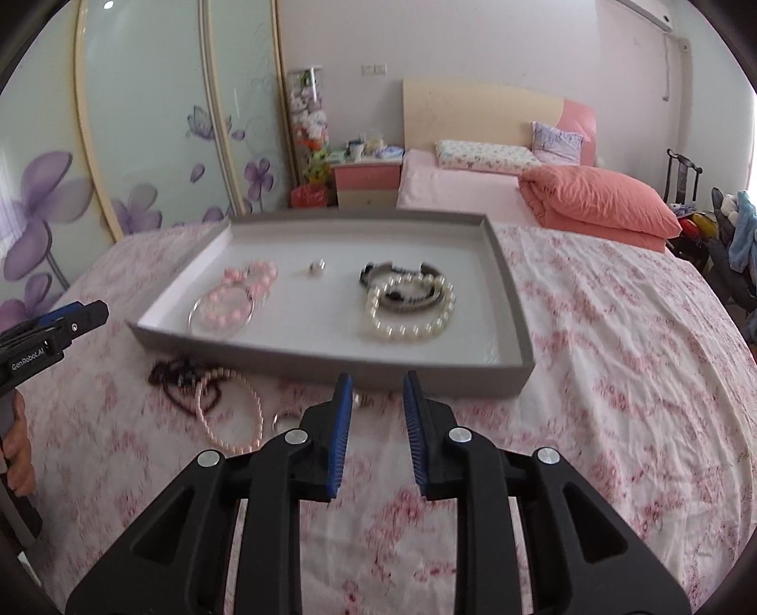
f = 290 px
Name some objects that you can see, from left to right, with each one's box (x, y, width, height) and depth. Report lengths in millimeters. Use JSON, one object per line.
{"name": "white tray", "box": [129, 210, 405, 186], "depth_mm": 226}
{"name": "dark brown hair tie", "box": [148, 357, 76, 60], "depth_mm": 186}
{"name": "pink beaded bracelet", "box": [188, 261, 90, 73], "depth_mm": 243}
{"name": "pink beaded bracelet", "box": [194, 368, 70, 87], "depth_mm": 188}
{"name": "silver ring", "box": [308, 259, 18, 17], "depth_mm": 283}
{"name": "pink nightstand", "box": [331, 157, 71, 52], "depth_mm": 1796}
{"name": "silver bangle", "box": [361, 262, 82, 52], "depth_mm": 230}
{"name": "white pearl bracelet", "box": [365, 273, 91, 68], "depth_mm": 210}
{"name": "floral pillow", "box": [436, 140, 106, 35], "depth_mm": 1504}
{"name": "floral pillow", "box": [532, 122, 52, 44], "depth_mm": 1520}

